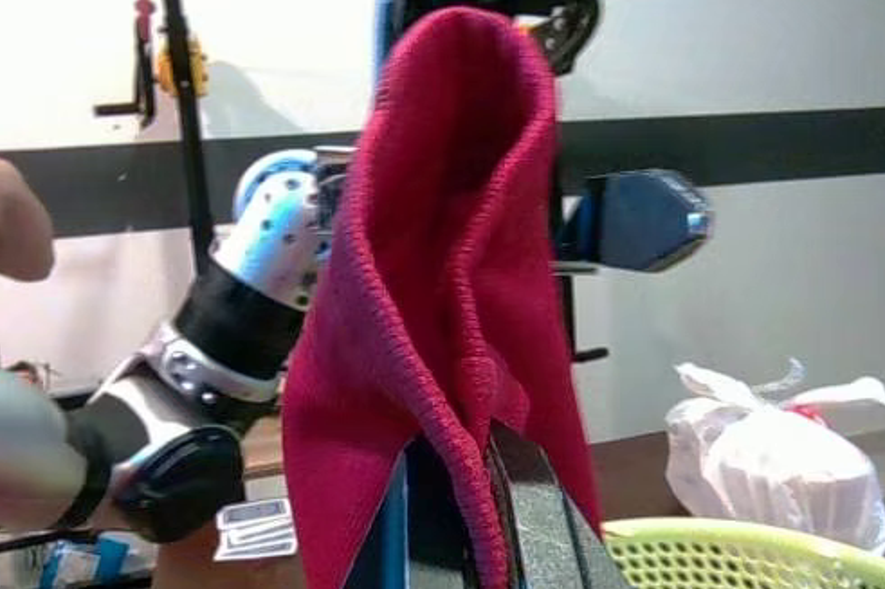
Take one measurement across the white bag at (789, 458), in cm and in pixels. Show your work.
Real size: about 18.9 cm
Opposite edges: (668, 449), (873, 465)
Size in the image = sqrt((873 - 668)^2 + (465 - 449)^2) = 206 px
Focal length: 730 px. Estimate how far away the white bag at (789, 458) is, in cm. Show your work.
Distance = focal length * real size / size in the image = 730 * 18.9 / 206 = 67.0 cm
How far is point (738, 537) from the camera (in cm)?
52.7
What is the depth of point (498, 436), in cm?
8.5
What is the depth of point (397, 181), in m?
0.097
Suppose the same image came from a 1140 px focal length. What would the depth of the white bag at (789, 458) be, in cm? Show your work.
Distance = focal length * real size / size in the image = 1140 * 18.9 / 206 = 104.6 cm
